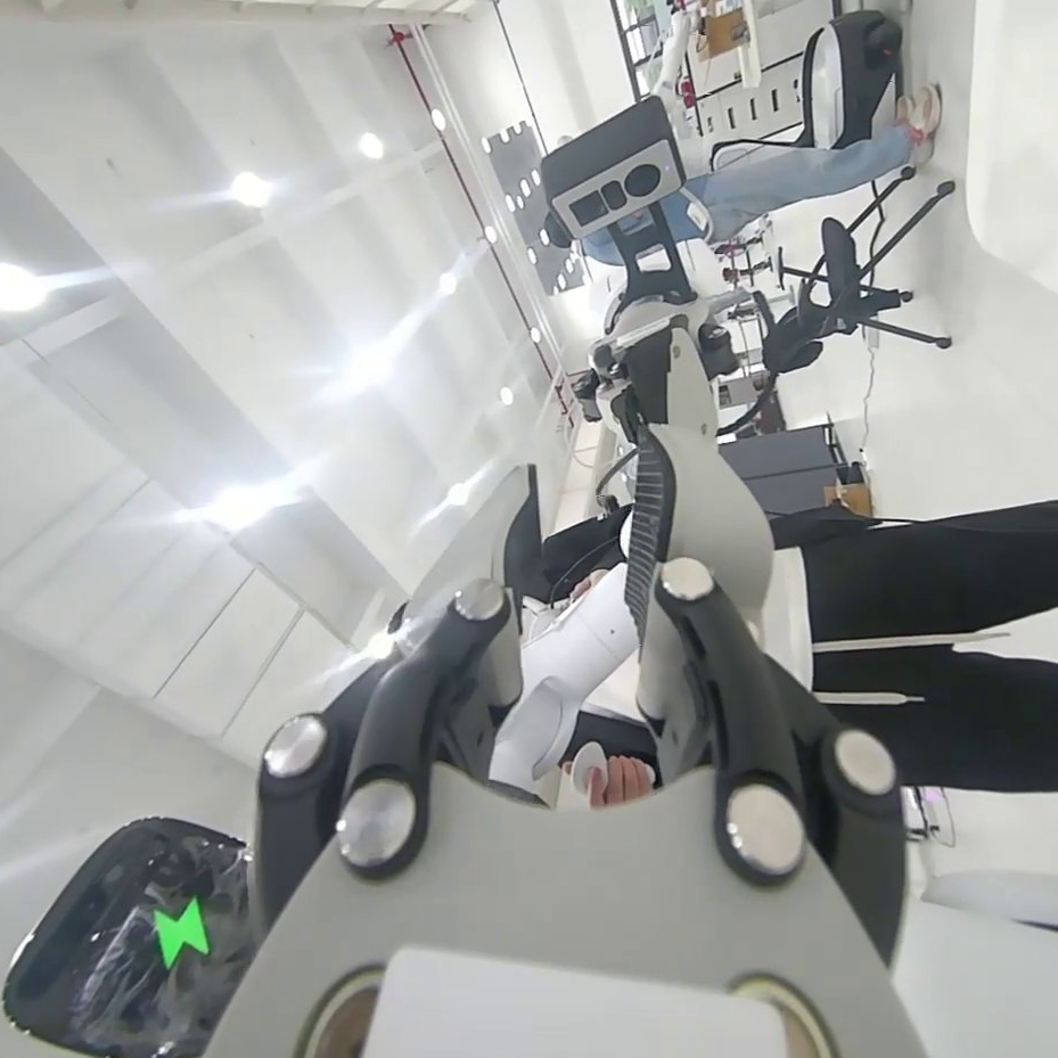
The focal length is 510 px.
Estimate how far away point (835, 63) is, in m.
2.22
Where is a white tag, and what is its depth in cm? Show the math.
Location: (464, 1027)
Edge pixels: (372, 1026), (781, 1026)
Apparent size = 781 - 372 = 409 px
True size ≈ 3.6 cm
Depth = focal length × true size / apparent size = 510 × 3.6 / 409 = 4.5 cm
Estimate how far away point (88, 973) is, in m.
0.41
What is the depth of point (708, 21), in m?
2.40
